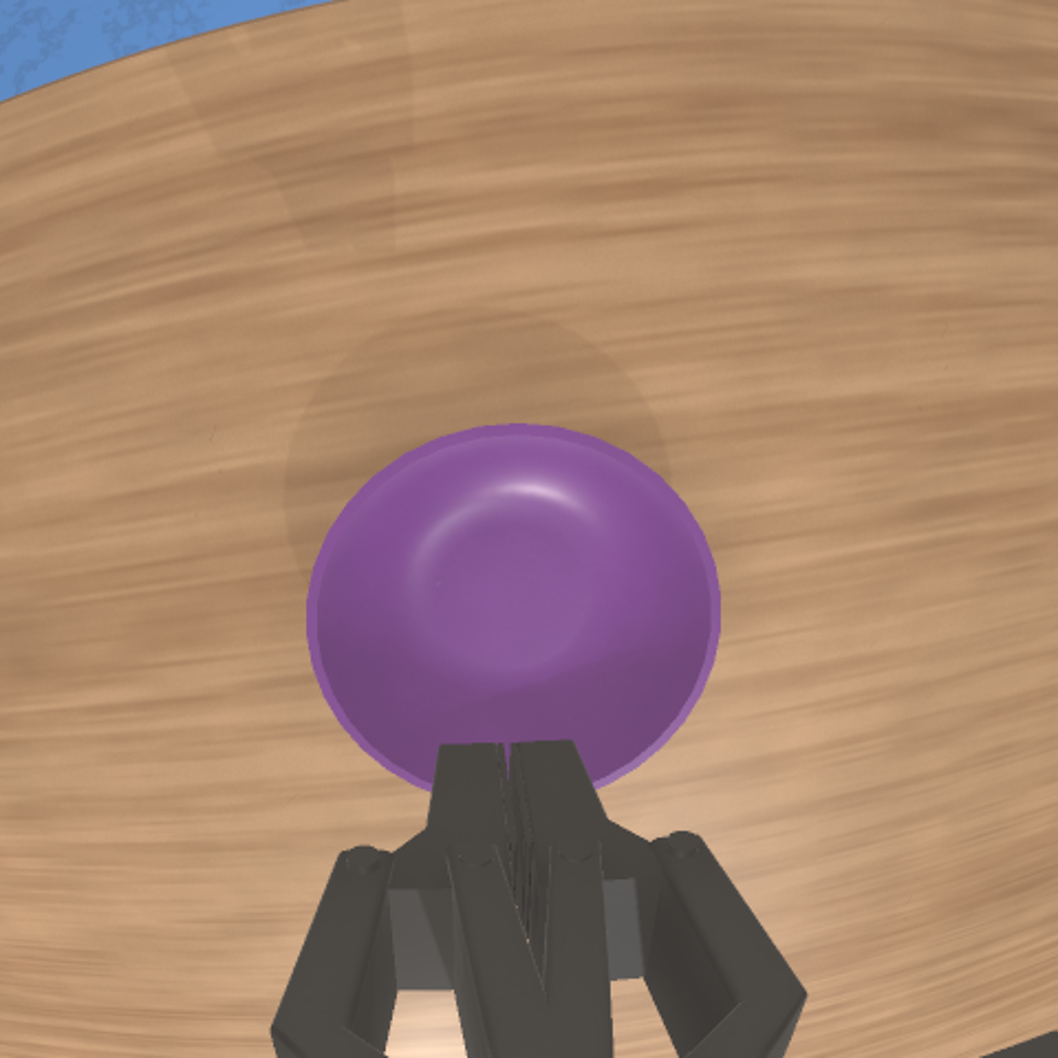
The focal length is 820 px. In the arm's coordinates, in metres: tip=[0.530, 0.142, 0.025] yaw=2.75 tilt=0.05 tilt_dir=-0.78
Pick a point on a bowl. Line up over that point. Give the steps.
Bowl: pixel (514, 602)
Where the gripper would land: (494, 582)
Error right in the picture ≈ 0.006 m
Error up in the picture ≈ -0.007 m
Picture right, in the arm's axes = (cos(yaw), sin(yaw)) = (cos(2.75), sin(2.75)) = (-0.924, 0.382)
Picture up, in the arm's axes = (-sin(yaw), cos(yaw)) = (-0.382, -0.924)
Move = error right × picture right + error up × picture up = 0.006 × (-0.924, 0.382) + (-0.007) × (-0.382, -0.924) = (-0.003, 0.009) m
Target = tip + move = (0.530, 0.142) + (-0.003, 0.009) = (0.527, 0.151) m
Length of the move = √((-0.003)² + 0.009²) = 0.009 m
Already lined up (within 0.02 m)? 0.009 < 0.02, so yes
